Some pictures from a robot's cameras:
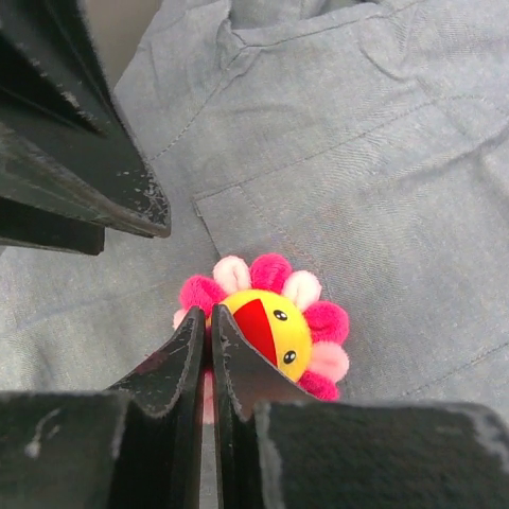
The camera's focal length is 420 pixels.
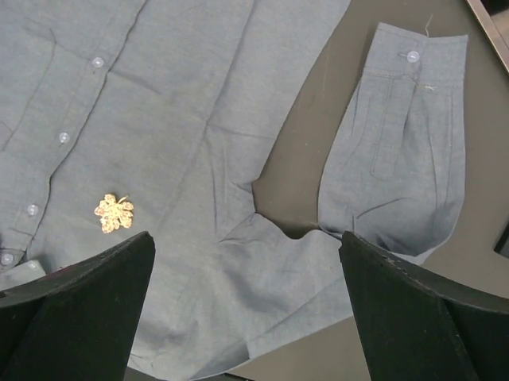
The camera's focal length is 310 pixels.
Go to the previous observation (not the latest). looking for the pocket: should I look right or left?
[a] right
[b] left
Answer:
[a]
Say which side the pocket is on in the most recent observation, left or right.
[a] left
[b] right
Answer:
[a]
